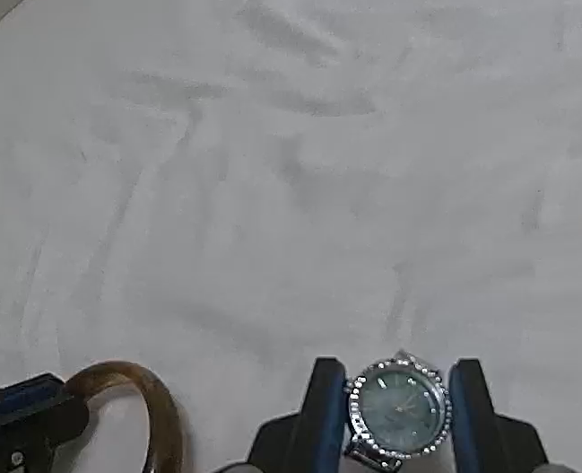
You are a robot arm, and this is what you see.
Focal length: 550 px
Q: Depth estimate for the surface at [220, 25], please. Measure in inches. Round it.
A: 15 inches
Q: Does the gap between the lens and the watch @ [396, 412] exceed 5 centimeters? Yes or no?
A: Yes
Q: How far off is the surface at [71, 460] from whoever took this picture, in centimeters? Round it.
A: 19 centimeters
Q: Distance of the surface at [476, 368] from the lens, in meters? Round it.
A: 0.11 meters
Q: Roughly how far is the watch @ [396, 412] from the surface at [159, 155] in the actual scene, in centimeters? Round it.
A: 23 centimeters
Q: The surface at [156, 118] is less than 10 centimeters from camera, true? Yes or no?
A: No
